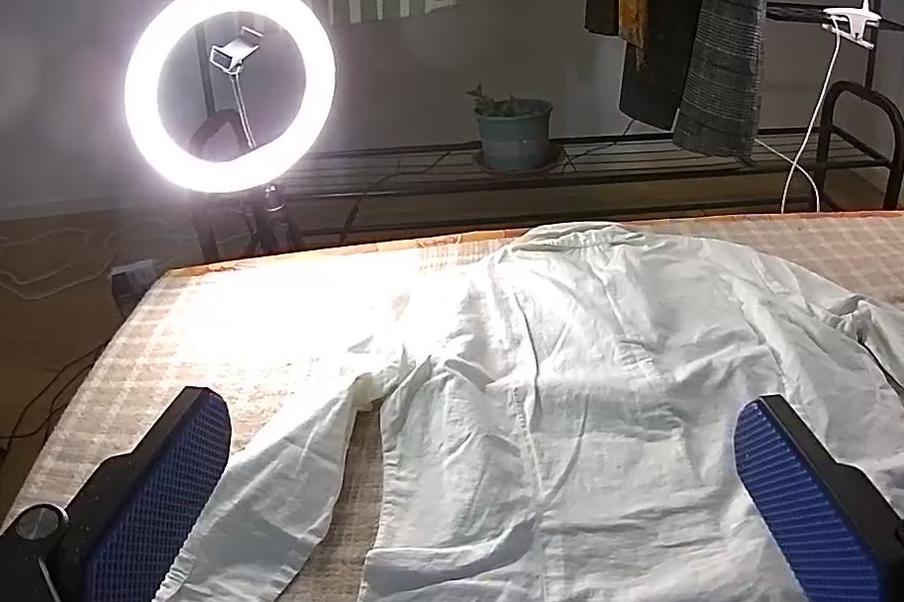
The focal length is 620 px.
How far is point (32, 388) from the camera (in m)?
0.976
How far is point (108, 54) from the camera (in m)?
1.489
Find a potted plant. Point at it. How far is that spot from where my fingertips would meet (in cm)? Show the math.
Where the fingertips would meet: at (472, 385), depth ≈ 13.1 cm
Potted plant: at (515, 126), depth ≈ 110.9 cm
Forward = object depth - fingertip depth = 110.9 - 13.1 = 97.8 cm
Right of the fingertips ≈ 7.6 cm
Down from the fingertips ≈ -21.5 cm
Distance = sqrt(forward^2 + right^2 + down^2) = sqrt(97.8^2 + 7.6^2 + (-21.5)^2) = 100.4 cm
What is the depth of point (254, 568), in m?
0.344
